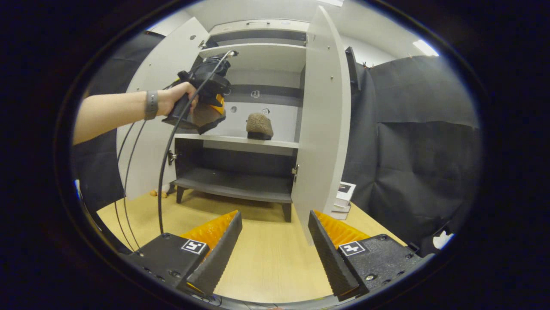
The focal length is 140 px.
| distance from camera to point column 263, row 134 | 376 millimeters. |
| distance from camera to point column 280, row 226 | 416 millimeters. |
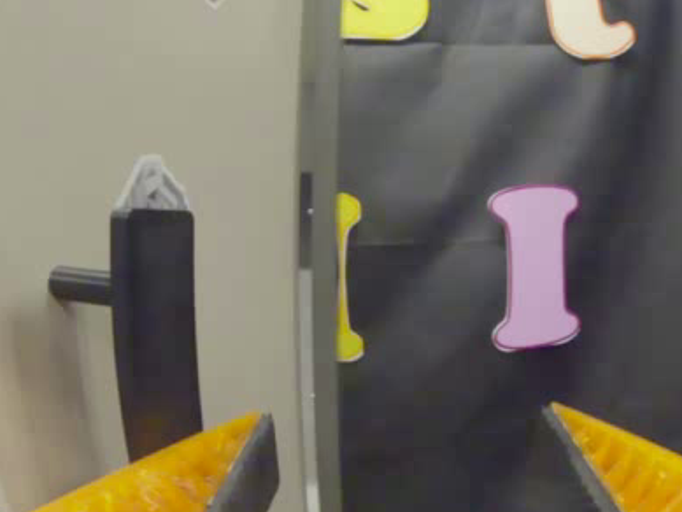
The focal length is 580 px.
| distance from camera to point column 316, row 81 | 322 millimeters. |
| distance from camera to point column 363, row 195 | 830 millimeters. |
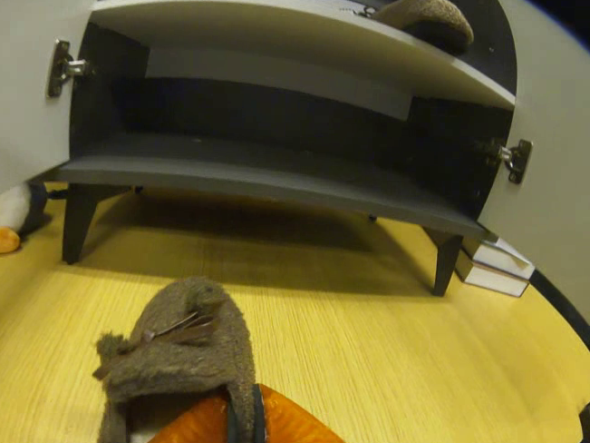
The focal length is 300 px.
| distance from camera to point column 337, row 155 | 476 millimeters. |
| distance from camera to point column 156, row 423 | 113 millimeters. |
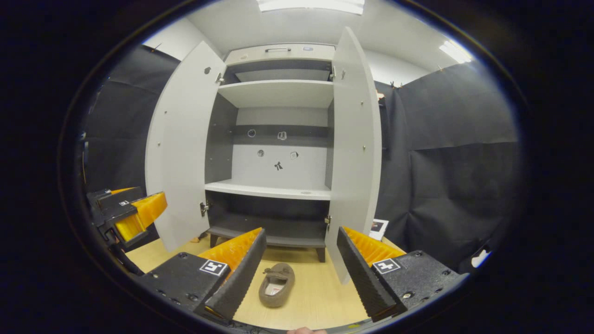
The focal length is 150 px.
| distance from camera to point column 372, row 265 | 66 millimeters. |
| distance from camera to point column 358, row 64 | 203 millimeters. |
